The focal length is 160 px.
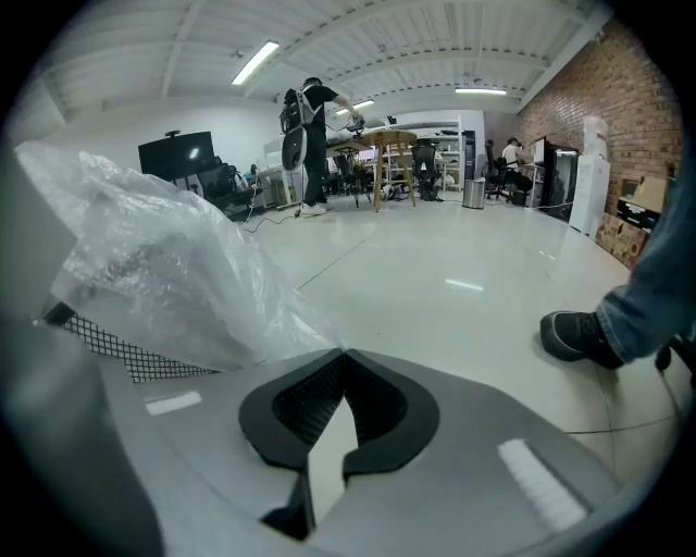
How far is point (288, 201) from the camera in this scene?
2907 millimetres

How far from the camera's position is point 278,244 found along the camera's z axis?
3.068 feet

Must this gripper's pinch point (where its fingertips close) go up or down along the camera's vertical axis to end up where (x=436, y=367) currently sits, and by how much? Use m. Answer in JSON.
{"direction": "down", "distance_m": 0.109}

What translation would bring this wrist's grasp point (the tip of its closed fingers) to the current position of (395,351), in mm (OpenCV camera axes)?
(96, 93, 172)

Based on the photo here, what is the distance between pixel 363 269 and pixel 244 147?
4.082 metres

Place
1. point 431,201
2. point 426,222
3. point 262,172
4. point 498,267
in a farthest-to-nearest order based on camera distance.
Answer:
point 262,172
point 431,201
point 426,222
point 498,267

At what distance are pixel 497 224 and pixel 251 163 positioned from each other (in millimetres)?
4271

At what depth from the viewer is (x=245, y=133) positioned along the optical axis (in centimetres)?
256.3

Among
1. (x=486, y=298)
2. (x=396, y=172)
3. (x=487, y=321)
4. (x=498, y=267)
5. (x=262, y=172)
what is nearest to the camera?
(x=487, y=321)

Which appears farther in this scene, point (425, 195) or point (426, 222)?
point (425, 195)

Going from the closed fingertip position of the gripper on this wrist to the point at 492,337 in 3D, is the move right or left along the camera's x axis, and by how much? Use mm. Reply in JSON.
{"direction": "right", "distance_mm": 301}

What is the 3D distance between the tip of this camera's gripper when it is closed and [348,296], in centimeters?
32.8

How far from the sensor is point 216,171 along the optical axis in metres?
1.986

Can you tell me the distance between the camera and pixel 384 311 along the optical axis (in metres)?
0.371

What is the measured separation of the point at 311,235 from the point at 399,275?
2.251 feet

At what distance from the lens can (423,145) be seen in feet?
8.898

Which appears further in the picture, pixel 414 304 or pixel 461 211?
pixel 461 211

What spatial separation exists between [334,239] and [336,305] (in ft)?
1.731

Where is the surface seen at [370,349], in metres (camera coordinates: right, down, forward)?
(0.043, 0.144, 0.289)

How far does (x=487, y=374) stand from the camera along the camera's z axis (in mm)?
199

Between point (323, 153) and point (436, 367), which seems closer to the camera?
point (436, 367)

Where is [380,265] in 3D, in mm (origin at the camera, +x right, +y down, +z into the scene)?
(114, -24, 560)

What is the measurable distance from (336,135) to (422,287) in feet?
5.826

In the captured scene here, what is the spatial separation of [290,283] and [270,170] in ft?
9.524

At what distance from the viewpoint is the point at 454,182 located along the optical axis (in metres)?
3.429

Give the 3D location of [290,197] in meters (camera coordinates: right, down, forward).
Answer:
(-1.092, -1.466, 2.946)

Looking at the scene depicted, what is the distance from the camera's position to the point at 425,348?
0.273m
